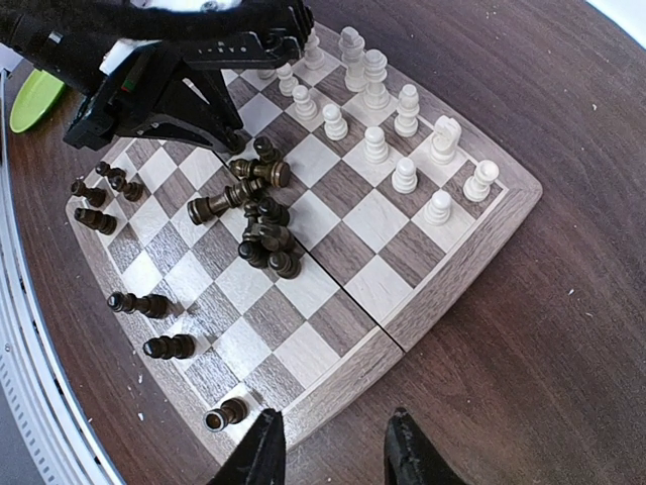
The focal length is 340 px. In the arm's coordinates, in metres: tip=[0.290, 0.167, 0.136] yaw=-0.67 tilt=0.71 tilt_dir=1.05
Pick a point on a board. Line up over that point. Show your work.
Board: pixel (297, 348)
Spot straight below the gripper: (357, 381)
Gap right in the image ≈ -0.035 m
Gap up in the image ≈ 0.020 m
Image right, in the arm's axes = (cos(yaw), sin(yaw)) = (cos(-0.67), sin(-0.67)) = (0.784, -0.621)
Image up, in the arm's axes = (-sin(yaw), cos(yaw)) = (0.621, 0.784)
Move = gap right × image right + gap up × image up = -0.035 × (0.784, -0.621) + 0.020 × (0.621, 0.784) = (-0.015, 0.037) m
Goal = tip + move = (0.290, 0.167) + (-0.015, 0.037) = (0.275, 0.204) m
Length of the move = √((-0.015)² + 0.037²) = 0.040 m
Lined up before the move (within 0.02 m)? 0.040 ≥ 0.02, so no
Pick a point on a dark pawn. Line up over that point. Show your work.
Dark pawn: pixel (95, 196)
Spot straight below the gripper: (357, 381)
Gap right in the image ≈ -0.211 m
Gap up in the image ≈ 0.134 m
Image right, in the arm's axes = (cos(yaw), sin(yaw)) = (cos(-0.67), sin(-0.67)) = (0.784, -0.621)
Image up, in the arm's axes = (-sin(yaw), cos(yaw)) = (0.621, 0.784)
Move = gap right × image right + gap up × image up = -0.211 × (0.784, -0.621) + 0.134 × (0.621, 0.784) = (-0.082, 0.236) m
Goal = tip + move = (0.290, 0.167) + (-0.082, 0.236) = (0.208, 0.403) m
Length of the move = √((-0.082)² + 0.236²) = 0.250 m
Lined up before the move (within 0.02 m)? 0.250 ≥ 0.02, so no
